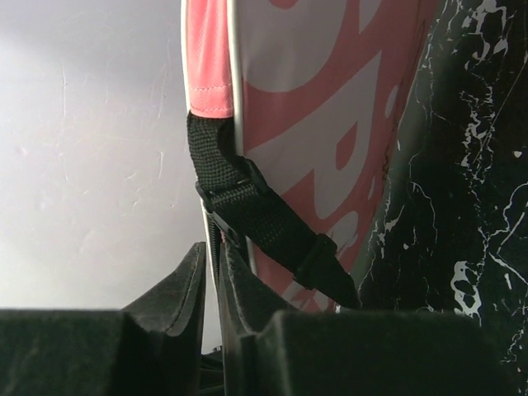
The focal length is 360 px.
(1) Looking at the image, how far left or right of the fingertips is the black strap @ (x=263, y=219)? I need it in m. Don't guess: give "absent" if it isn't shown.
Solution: right 0.020
